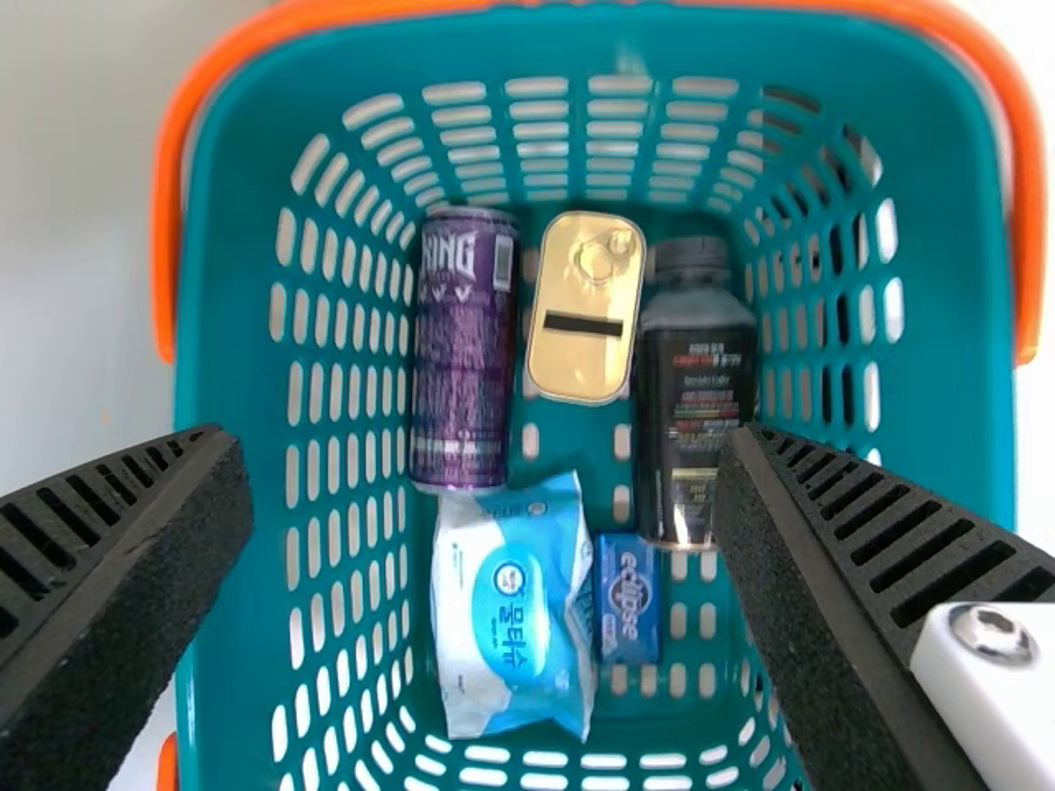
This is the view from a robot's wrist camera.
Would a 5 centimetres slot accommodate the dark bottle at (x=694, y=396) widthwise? no
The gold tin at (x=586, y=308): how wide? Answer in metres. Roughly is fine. 0.06 metres
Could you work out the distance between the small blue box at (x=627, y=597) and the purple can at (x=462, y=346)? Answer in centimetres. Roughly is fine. 17 centimetres
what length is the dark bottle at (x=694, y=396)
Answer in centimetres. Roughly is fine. 17 centimetres
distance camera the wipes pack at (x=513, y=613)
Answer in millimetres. 352 millimetres
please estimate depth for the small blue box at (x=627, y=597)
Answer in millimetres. 373 millimetres
